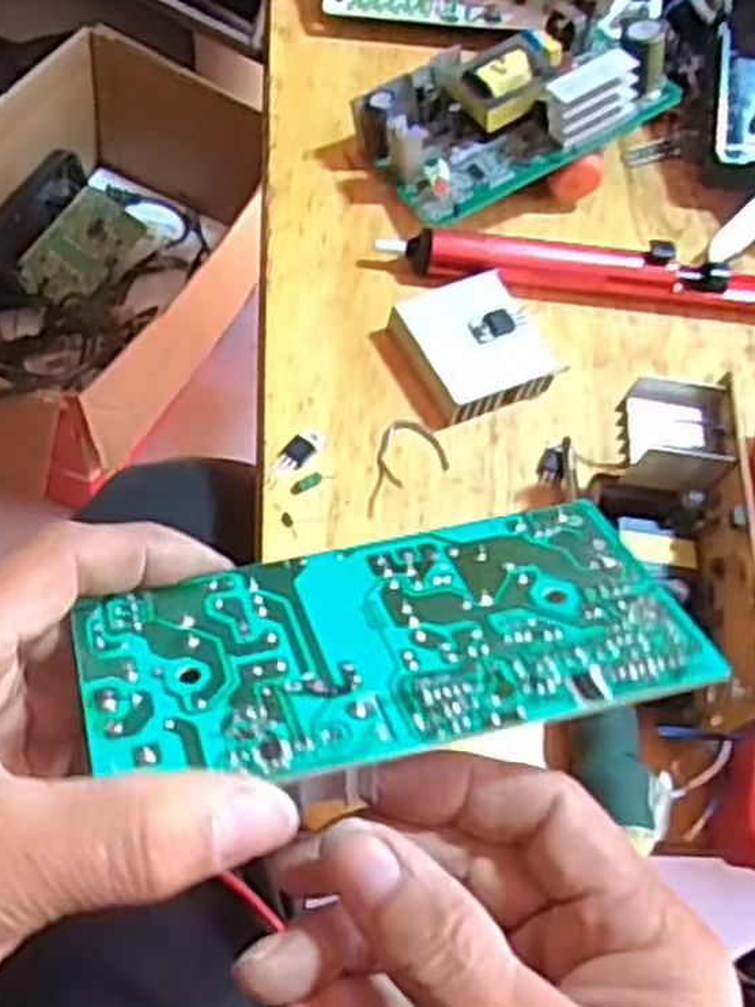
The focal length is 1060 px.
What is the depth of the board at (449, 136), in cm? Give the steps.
Edge pixels: (373, 168), (665, 23)
True size ≈ 14.1 cm
Size in the image = √((665 - 373)² + (168 - 23)²) = 326 px
Depth = focal length × true size / size in the image = 1060 × 14.1 / 326 = 45.8 cm
